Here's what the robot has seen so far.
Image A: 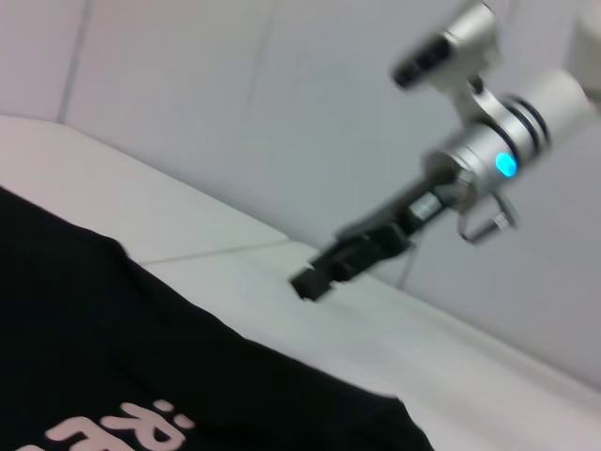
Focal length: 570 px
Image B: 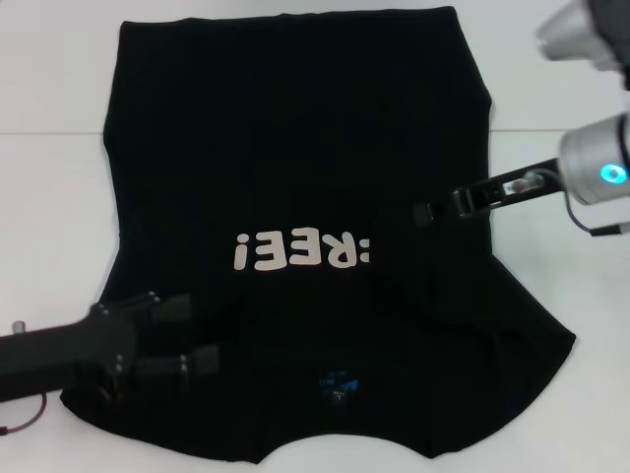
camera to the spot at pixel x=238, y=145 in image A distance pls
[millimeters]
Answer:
977
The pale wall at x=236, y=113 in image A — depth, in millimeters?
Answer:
971
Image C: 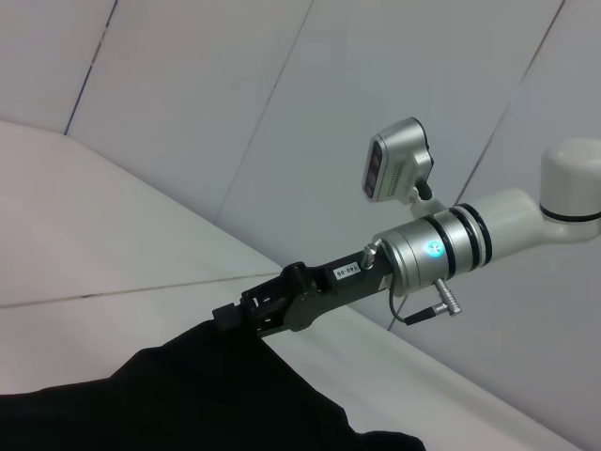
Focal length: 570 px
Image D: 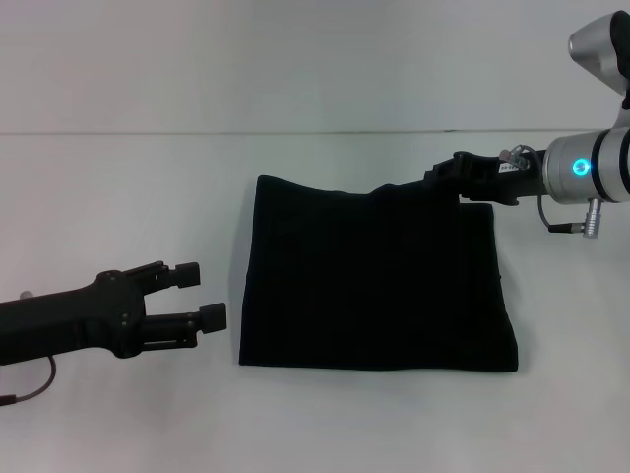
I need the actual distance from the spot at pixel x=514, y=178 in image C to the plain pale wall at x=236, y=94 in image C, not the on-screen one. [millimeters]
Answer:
466
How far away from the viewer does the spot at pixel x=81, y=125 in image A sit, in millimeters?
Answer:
1093
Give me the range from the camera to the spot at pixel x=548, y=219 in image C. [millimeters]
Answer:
491
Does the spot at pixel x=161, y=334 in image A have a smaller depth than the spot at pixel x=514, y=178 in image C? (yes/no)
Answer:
Yes
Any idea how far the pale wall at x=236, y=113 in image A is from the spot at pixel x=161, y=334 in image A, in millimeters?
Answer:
569
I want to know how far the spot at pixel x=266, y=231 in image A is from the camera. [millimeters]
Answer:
931
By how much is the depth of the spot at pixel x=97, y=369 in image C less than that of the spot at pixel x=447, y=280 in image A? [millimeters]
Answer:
421
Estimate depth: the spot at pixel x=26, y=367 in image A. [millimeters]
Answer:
380
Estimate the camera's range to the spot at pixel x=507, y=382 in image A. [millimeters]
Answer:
683
